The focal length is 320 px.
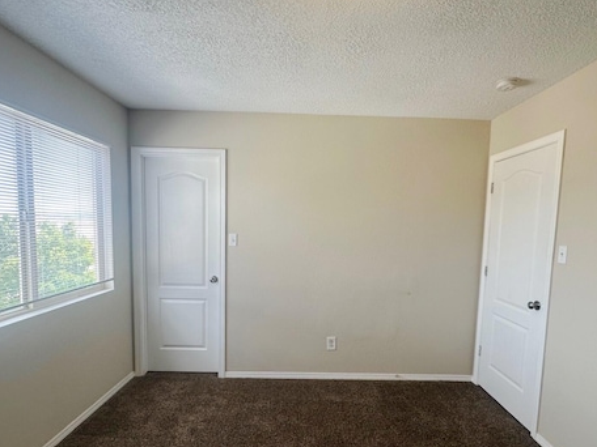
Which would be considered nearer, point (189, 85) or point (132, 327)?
point (189, 85)

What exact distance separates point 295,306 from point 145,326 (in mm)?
1406

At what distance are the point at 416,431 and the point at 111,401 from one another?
235 cm

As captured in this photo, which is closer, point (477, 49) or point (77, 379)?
point (477, 49)

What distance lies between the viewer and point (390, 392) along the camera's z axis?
8.44 feet

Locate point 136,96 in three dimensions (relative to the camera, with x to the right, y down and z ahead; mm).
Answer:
(-1256, -975, 2664)

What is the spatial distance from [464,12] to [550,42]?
578 mm

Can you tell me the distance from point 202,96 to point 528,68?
2.22 meters

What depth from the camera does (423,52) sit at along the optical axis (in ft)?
6.04

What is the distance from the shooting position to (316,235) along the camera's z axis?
9.44 ft

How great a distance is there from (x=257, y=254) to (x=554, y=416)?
2.47 meters

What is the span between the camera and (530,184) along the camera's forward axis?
228cm

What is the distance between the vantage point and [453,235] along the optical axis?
9.34 feet

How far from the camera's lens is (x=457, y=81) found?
7.10 feet

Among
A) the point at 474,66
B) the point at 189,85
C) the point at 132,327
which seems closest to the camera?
the point at 474,66

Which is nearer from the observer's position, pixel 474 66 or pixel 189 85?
pixel 474 66

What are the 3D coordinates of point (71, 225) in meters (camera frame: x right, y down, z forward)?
(-1.55, 0.03, 2.26)

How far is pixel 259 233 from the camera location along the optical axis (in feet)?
9.48

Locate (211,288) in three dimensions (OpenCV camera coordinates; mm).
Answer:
(-800, 622, 2926)

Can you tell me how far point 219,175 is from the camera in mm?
2916

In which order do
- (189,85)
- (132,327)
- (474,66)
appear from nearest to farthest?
(474,66)
(189,85)
(132,327)

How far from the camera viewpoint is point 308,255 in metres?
2.88

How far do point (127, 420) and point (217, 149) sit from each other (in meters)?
2.25
